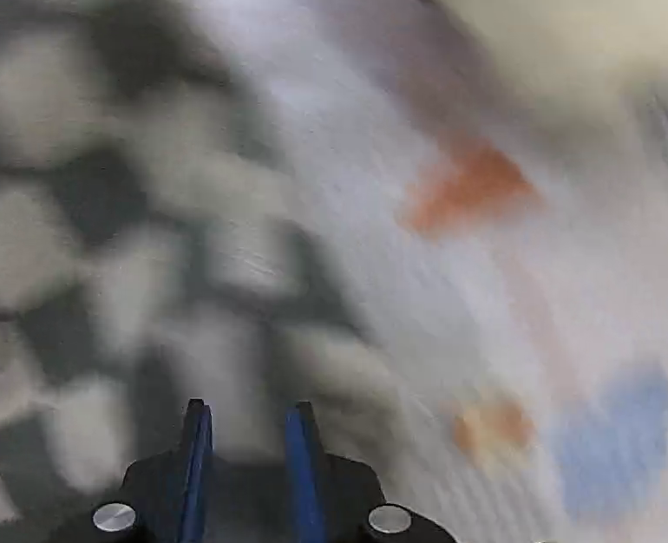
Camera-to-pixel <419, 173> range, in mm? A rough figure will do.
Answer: That's 273mm.
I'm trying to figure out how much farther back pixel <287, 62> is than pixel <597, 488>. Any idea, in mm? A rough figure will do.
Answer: Roughly 69mm.
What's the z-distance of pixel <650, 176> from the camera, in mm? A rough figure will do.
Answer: 235mm.
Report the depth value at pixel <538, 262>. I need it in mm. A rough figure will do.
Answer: About 250mm.
